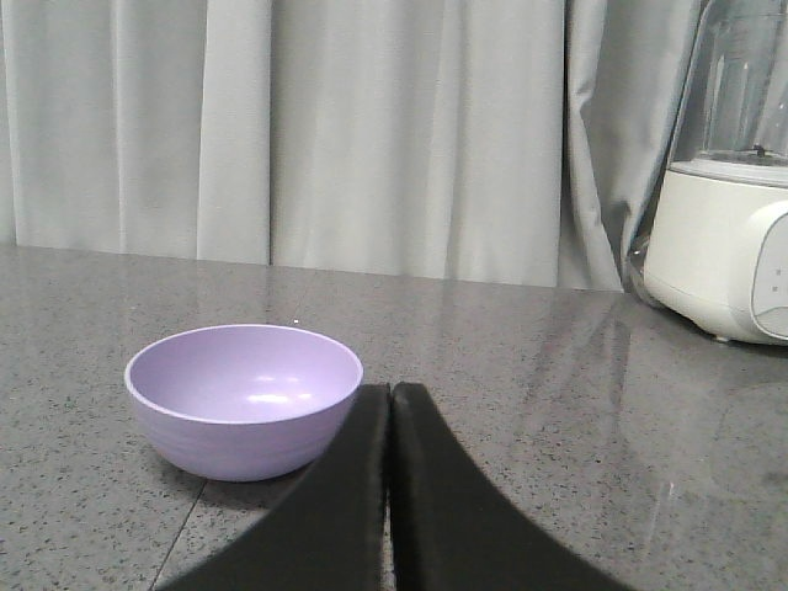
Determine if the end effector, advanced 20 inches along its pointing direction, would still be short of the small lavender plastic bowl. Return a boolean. False
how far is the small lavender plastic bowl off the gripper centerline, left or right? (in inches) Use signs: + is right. -3.9
